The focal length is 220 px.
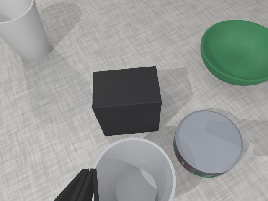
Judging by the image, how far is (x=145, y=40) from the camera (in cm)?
41.8

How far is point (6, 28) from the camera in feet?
1.057

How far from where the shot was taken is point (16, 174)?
1.001 ft

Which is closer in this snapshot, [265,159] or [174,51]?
[265,159]

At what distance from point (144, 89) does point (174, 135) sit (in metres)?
0.102

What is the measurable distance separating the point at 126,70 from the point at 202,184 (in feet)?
0.581

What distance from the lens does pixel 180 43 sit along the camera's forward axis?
409mm

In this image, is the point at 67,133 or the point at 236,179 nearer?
the point at 236,179

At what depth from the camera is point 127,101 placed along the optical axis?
0.821 ft

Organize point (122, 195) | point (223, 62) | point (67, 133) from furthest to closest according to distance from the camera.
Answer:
point (223, 62) > point (67, 133) > point (122, 195)

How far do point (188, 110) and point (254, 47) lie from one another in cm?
16.4

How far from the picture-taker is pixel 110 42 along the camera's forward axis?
420 millimetres

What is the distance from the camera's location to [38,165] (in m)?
0.310

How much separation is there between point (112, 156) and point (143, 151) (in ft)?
0.119

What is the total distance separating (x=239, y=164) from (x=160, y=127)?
118mm

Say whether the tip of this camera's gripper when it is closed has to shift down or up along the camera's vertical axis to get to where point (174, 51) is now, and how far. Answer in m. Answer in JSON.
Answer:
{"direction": "up", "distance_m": 0.127}

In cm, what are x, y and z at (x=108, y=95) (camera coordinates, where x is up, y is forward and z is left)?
(0.6, 25.6, 3.0)

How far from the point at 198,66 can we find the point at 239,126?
0.121 metres

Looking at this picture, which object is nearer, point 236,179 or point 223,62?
point 236,179

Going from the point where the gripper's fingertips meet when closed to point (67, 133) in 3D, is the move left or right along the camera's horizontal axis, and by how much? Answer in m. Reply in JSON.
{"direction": "left", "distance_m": 0.079}

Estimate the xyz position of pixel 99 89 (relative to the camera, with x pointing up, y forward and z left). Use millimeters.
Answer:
(13, 260, 41)

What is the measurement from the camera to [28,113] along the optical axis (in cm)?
35.2

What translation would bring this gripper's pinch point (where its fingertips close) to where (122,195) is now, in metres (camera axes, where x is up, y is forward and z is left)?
(-0.083, 0.172, -0.007)

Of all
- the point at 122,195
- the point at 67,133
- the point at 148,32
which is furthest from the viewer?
the point at 148,32

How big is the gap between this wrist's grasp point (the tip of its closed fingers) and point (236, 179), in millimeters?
245

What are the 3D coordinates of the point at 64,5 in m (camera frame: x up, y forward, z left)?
(0.207, 0.481, 0.151)

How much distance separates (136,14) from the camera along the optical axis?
455 mm
